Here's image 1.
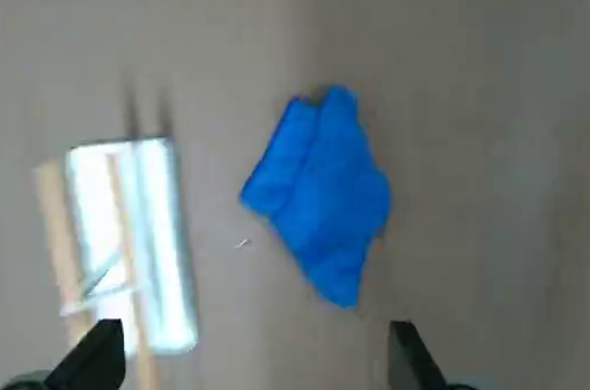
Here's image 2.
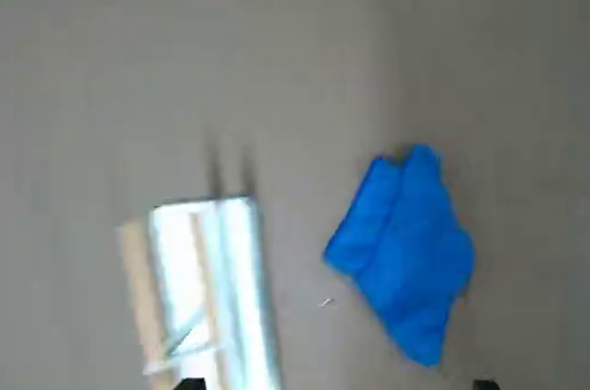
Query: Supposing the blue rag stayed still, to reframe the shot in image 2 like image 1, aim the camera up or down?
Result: Down.
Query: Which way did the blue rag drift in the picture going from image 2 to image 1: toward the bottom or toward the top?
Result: Toward the top.
